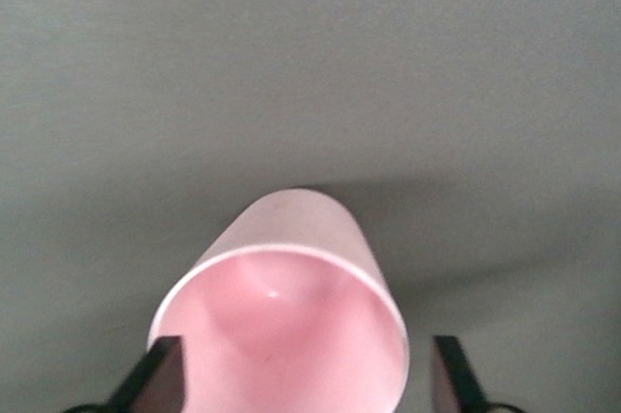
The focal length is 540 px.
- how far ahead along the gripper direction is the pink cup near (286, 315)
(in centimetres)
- 7.2 cm along the approach axis.
